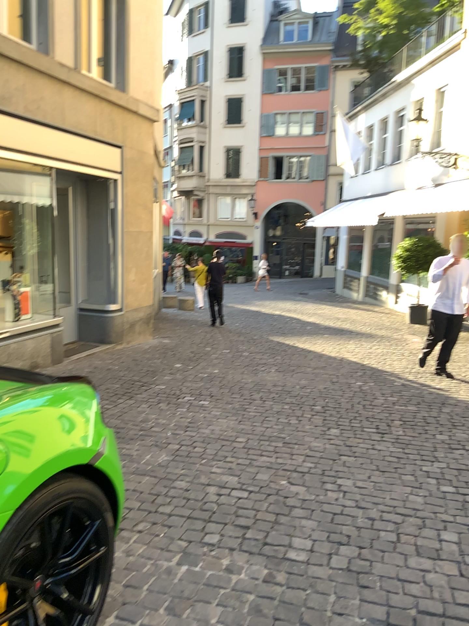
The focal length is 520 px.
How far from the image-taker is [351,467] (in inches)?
144

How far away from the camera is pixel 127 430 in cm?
406

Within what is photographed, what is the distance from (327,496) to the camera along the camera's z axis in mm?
3160

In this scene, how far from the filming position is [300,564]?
2.42 metres

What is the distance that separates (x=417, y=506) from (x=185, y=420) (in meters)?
1.97

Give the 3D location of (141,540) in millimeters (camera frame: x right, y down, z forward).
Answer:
(-456, 1162, 2586)

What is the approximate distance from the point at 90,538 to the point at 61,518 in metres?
0.24

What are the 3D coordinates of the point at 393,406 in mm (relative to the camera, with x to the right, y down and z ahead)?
(1489, 929, 4855)

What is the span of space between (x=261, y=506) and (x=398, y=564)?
83cm

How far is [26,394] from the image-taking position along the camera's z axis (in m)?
1.82

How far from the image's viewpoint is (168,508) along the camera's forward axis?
2.93 m

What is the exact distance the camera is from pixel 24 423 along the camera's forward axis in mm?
1560

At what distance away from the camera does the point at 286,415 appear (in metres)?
4.55

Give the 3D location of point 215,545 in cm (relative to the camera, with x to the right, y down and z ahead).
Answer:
(-9, 117, 256)

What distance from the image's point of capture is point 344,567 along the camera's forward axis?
2.41 meters
